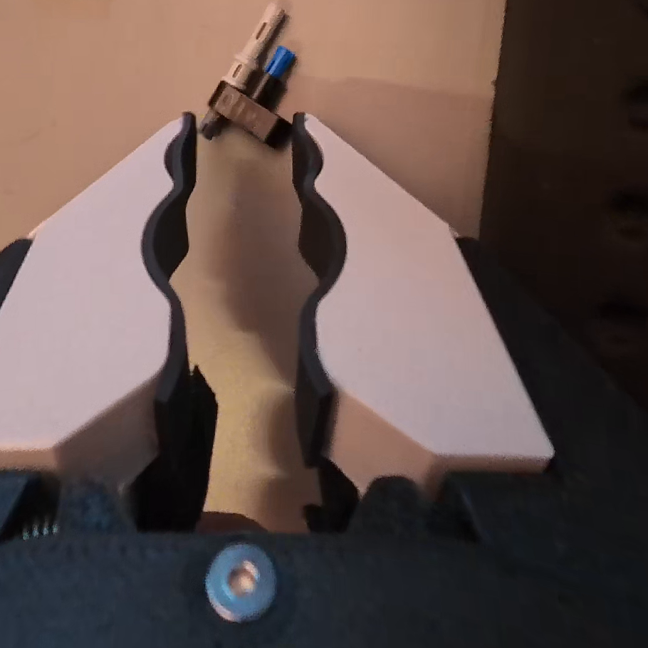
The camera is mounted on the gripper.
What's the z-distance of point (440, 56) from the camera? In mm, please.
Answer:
137 mm
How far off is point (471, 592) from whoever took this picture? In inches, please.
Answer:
2.3 in
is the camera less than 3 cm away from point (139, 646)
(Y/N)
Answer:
N
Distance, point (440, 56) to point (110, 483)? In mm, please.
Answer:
120 mm
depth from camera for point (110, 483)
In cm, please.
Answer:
7.3 cm
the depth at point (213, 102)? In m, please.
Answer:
0.142 m
